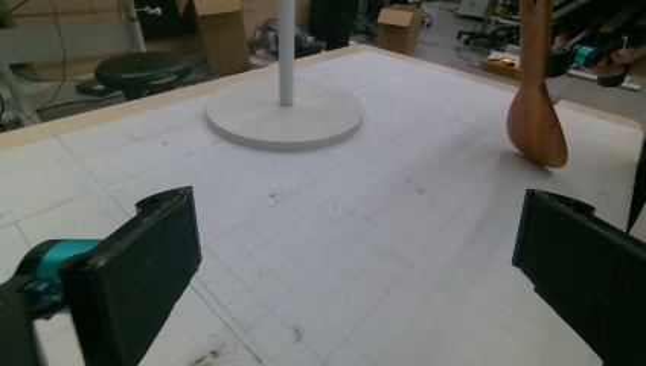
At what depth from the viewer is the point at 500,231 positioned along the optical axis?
0.963 feet

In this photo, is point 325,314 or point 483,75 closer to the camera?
point 325,314

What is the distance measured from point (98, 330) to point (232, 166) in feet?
0.968

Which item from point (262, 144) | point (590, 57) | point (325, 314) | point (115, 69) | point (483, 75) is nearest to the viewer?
point (325, 314)

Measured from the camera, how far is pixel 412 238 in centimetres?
27.8

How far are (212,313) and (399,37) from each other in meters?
3.055

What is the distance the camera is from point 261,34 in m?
2.585

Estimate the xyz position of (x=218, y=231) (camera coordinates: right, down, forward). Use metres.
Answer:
(-0.085, 0.039, 0.269)

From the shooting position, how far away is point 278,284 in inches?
9.12

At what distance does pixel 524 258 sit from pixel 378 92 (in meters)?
0.493

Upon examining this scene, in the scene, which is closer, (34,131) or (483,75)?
(34,131)

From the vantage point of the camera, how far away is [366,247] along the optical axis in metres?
0.266

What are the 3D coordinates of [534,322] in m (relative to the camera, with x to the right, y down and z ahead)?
(0.142, 0.094, 0.222)

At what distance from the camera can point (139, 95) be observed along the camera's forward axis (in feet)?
3.664

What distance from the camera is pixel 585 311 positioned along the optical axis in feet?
0.220

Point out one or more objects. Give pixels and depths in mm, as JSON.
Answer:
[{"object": "spatula", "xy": [535, 115], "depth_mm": 337}]

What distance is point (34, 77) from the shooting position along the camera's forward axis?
1.871m

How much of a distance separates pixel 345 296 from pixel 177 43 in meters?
2.519
